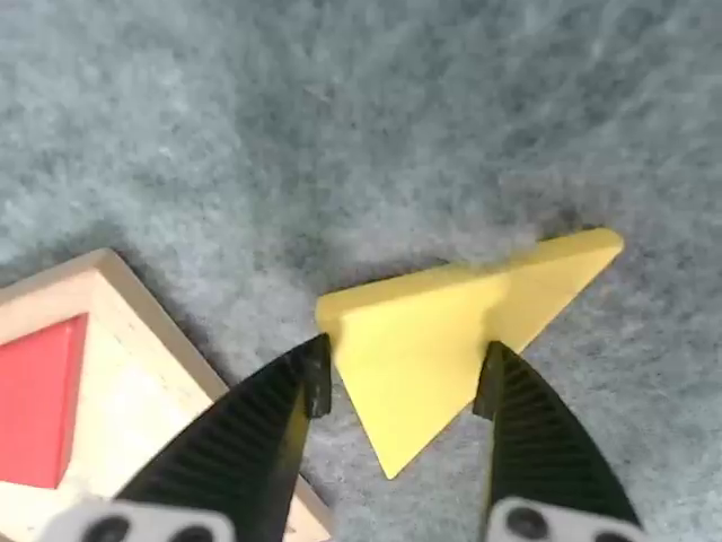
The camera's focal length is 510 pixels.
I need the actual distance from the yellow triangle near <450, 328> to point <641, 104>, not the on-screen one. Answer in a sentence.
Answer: The real-world distance between the yellow triangle near <450, 328> and point <641, 104> is approximately 61 millimetres.
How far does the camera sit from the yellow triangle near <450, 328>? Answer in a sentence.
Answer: The depth of the yellow triangle near <450, 328> is 123 millimetres.
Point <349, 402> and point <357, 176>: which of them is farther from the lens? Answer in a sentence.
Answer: Of point <349, 402> and point <357, 176>, the one sitting further away is point <349, 402>.
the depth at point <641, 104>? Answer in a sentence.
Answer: The camera is separated from point <641, 104> by 94 millimetres.
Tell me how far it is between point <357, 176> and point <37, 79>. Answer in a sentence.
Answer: The estimated distance from point <37, 79> to point <357, 176> is 62 millimetres.
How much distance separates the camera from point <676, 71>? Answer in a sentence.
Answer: Along the camera's viewing axis, point <676, 71> is 91 millimetres out.
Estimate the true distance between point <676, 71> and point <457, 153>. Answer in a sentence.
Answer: Point <676, 71> and point <457, 153> sit about 40 millimetres from each other.
